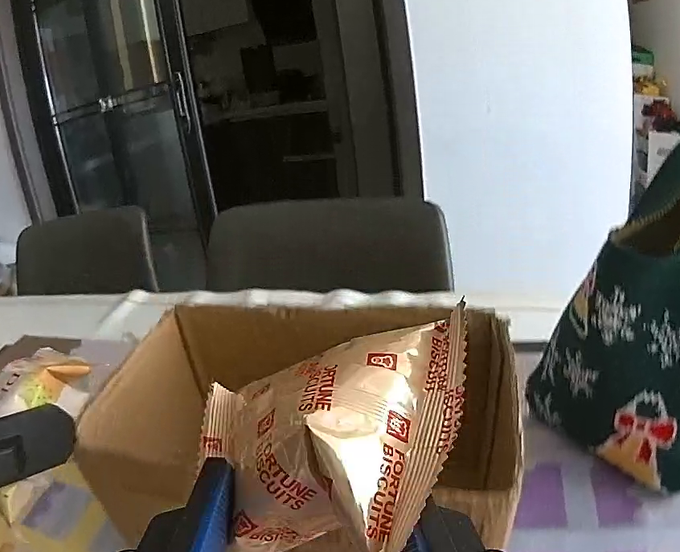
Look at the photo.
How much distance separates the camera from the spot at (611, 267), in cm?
About 30 centimetres.

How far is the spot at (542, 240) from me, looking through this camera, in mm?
About 1340 millimetres.

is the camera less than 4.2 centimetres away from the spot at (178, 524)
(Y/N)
N.

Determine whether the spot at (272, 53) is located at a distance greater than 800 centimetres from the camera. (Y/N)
N.

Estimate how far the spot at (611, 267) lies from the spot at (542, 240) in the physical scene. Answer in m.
About 1.12 metres.

